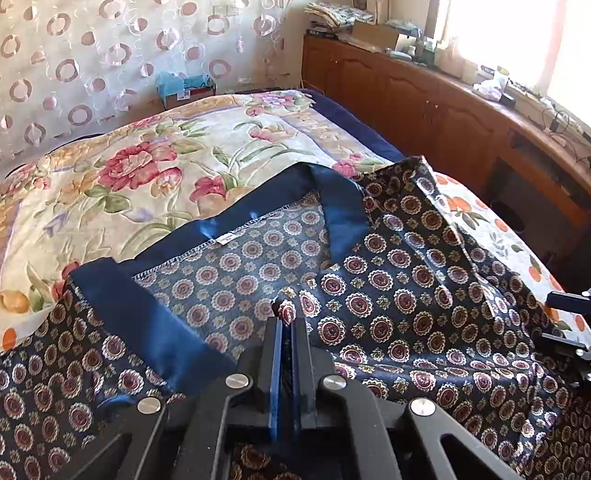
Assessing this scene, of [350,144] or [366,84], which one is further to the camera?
[366,84]

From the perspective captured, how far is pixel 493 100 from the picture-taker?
96.8 centimetres

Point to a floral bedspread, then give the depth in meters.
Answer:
(147,170), 0.710 meters

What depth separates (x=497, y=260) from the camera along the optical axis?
0.221m

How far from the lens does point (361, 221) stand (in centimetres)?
23.2

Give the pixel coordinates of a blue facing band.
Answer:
(147, 317)

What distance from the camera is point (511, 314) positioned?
17.8cm

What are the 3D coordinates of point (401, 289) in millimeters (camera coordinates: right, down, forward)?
(73, 33, 184)

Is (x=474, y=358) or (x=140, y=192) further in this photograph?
(x=140, y=192)

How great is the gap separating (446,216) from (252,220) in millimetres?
160

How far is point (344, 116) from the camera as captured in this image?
3.511ft

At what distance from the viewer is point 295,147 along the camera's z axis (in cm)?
83.5

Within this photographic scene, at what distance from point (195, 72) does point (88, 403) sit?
182.9 cm

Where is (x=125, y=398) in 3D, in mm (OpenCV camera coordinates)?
(-91, 84, 115)

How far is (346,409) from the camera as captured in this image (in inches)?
2.38

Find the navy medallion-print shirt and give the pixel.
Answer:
(409, 298)

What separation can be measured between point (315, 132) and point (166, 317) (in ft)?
2.905

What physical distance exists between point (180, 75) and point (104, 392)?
5.911 feet

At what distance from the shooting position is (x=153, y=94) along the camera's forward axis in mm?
1401

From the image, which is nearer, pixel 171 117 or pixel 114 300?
pixel 114 300
